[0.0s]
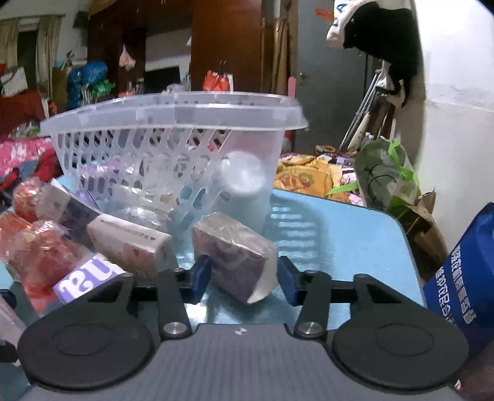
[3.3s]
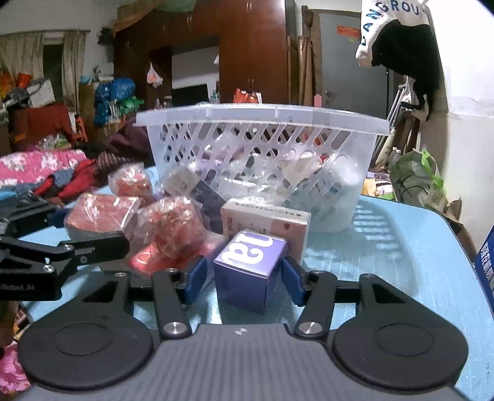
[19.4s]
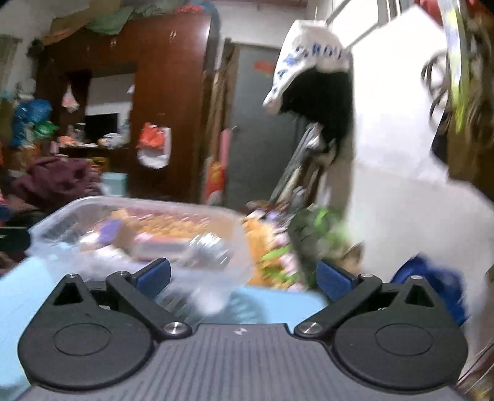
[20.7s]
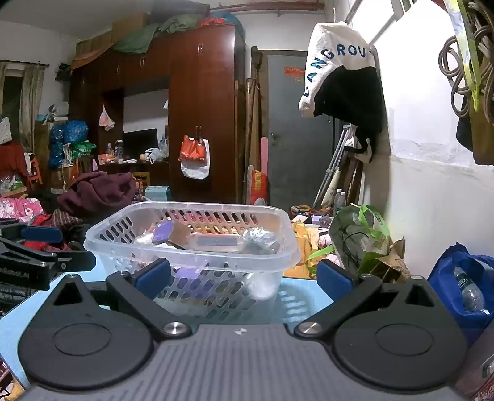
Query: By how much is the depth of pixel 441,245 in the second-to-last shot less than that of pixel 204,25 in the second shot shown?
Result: 1.59 m
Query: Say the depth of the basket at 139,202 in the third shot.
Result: 0.36 m
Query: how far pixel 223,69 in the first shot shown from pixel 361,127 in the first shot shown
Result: 1.48 m
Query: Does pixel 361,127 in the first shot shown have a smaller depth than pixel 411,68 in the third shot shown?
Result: No
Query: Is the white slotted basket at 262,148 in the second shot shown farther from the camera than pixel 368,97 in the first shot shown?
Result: No
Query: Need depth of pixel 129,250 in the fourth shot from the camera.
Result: 0.24 m
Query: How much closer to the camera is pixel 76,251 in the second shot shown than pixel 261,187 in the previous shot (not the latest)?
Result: 2.57 m
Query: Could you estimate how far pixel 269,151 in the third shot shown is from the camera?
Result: 2.58 m
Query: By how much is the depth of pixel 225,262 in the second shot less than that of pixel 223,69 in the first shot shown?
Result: 1.92 m
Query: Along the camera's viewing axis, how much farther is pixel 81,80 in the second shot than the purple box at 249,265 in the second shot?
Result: 2.34 m
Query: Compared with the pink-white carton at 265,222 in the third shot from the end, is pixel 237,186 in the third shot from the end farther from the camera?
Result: Yes
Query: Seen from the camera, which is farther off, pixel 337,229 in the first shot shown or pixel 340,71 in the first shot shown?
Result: Pixel 340,71 in the first shot shown
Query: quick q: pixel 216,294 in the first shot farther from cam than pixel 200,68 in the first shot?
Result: No
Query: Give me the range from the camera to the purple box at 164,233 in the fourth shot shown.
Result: 0.34 m
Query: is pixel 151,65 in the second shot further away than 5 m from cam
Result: No
